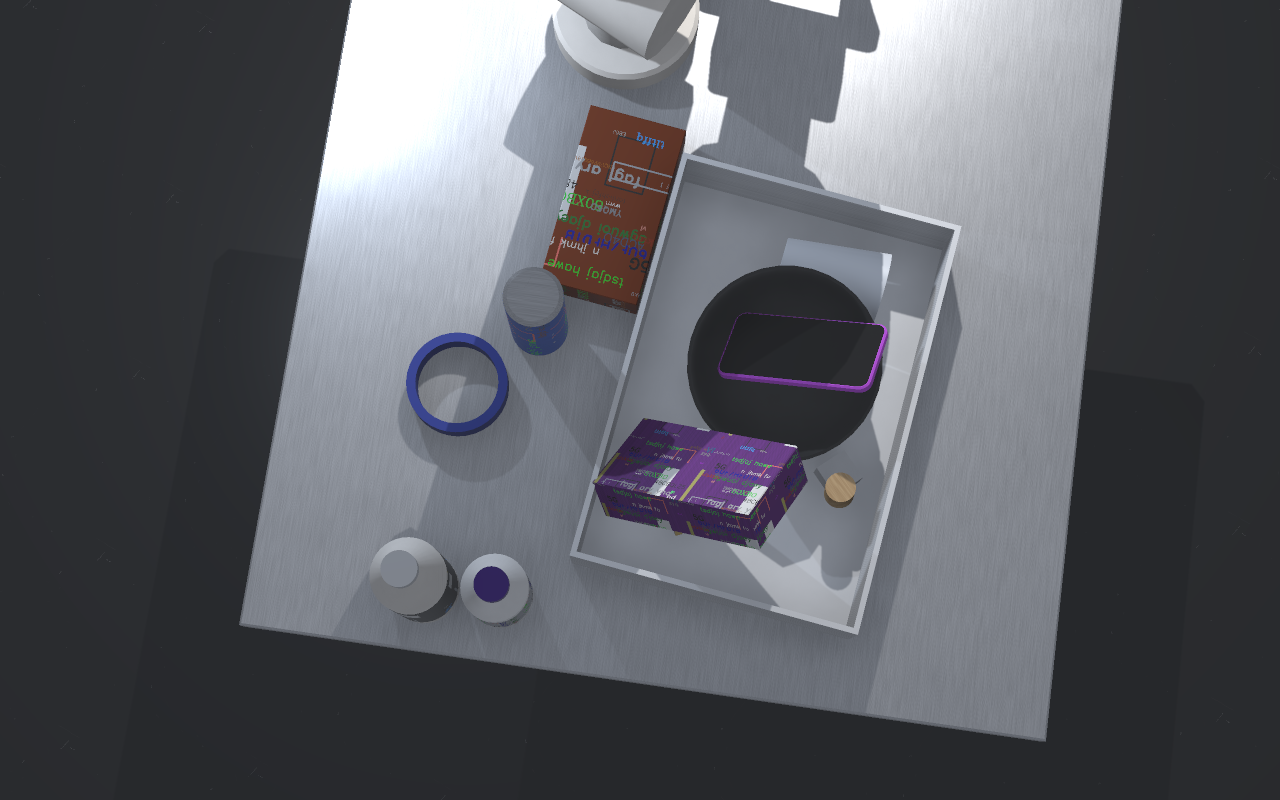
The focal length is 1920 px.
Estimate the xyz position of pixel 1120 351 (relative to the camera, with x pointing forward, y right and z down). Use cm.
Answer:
(260.8, 65.3, -6.6)

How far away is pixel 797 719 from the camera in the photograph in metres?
2.52

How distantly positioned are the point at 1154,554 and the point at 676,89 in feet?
3.61

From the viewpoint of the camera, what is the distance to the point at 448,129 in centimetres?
182.1

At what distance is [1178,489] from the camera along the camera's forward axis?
2575 millimetres

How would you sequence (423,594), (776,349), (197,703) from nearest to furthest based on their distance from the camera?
(423,594) < (776,349) < (197,703)

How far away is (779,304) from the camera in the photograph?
1.76m

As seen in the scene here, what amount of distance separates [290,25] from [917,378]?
1323 mm

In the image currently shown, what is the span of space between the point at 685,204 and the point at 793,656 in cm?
43.3

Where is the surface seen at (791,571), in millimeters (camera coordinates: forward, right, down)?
(1746, 138, 156)

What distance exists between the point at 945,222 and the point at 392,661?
1.12m

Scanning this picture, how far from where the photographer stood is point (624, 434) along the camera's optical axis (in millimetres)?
1768

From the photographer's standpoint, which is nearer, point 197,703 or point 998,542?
point 998,542

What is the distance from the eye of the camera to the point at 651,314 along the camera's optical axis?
5.865 ft

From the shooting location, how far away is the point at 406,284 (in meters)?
1.79

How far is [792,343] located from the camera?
171.0cm

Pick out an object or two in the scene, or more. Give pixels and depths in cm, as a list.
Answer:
- phone (803, 352): 170.1 cm

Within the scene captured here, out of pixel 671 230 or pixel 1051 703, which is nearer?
pixel 671 230
